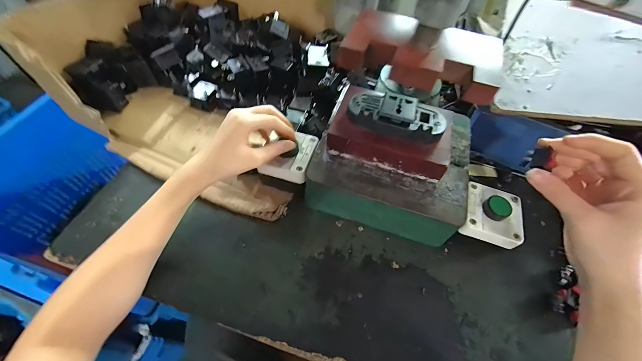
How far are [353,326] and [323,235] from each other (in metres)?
0.110

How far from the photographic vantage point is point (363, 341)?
0.984 ft

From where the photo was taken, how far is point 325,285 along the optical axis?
329 mm

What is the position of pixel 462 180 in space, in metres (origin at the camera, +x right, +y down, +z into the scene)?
(0.175, 0.000, 0.343)

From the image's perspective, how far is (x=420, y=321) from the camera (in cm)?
31.3

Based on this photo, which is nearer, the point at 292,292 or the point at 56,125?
the point at 292,292

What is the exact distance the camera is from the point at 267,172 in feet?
1.173

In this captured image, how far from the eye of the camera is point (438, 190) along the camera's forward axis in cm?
33.4

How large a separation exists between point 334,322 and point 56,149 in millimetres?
810

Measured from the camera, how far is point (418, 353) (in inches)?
11.62

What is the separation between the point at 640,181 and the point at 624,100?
0.135 m

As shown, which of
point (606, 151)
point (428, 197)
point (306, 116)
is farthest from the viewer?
point (306, 116)

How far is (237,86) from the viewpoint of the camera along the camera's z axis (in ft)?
1.423

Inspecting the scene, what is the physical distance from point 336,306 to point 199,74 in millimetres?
417

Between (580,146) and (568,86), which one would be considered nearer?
(580,146)

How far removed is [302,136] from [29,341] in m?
0.333

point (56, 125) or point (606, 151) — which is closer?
point (606, 151)

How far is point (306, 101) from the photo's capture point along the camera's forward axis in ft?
1.499

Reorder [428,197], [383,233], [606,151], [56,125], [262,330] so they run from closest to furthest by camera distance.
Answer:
[606,151] → [262,330] → [428,197] → [383,233] → [56,125]

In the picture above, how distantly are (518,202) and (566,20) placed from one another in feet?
0.770

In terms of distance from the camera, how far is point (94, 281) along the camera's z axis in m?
0.268

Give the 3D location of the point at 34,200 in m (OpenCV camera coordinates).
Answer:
(-0.713, 0.049, 0.692)

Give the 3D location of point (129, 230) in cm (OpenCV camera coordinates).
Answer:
(-19.9, 5.2, 28.9)
